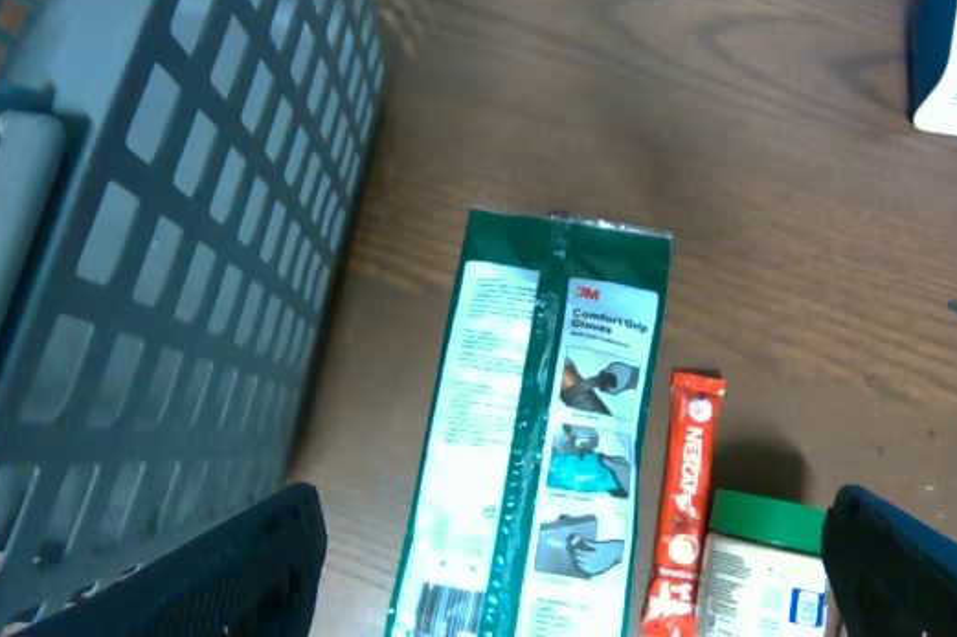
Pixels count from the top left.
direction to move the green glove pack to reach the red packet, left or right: right
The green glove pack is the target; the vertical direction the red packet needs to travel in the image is down.
